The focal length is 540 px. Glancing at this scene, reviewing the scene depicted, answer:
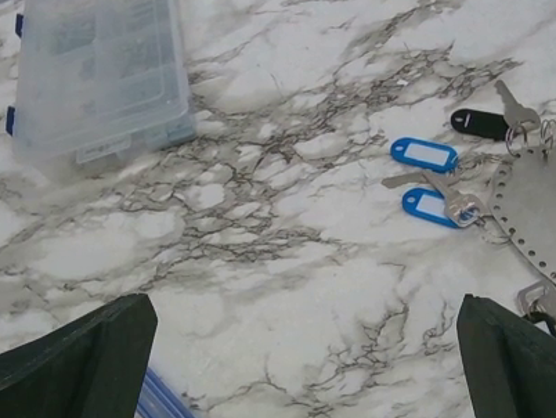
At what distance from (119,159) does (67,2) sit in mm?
191

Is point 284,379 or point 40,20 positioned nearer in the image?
point 284,379

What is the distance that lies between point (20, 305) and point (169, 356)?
128mm

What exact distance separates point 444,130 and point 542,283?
13.3 cm

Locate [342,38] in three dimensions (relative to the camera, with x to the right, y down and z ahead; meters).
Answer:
(0.055, -0.145, 0.465)

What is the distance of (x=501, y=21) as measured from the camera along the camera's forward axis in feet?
1.416

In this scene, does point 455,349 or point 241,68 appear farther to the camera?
point 241,68

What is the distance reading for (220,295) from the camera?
364 mm

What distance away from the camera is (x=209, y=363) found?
13.41 inches

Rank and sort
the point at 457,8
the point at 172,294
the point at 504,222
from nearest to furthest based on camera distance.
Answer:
the point at 504,222 → the point at 172,294 → the point at 457,8

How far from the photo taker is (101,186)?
44.2cm

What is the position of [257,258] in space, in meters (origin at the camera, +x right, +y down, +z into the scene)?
(-0.013, 0.034, 0.372)

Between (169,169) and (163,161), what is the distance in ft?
0.037

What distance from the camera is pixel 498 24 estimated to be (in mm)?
430

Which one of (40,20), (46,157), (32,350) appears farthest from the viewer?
(40,20)

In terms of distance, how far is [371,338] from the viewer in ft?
1.056

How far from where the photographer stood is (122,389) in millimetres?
131

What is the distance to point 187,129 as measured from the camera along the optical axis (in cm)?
42.9

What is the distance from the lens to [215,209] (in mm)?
402

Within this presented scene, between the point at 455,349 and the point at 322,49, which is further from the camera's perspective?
the point at 322,49

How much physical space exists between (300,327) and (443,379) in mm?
92

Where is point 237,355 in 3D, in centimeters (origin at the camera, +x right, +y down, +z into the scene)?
(-2.5, 9.1, 33.9)

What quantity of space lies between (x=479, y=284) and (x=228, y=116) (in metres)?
0.238
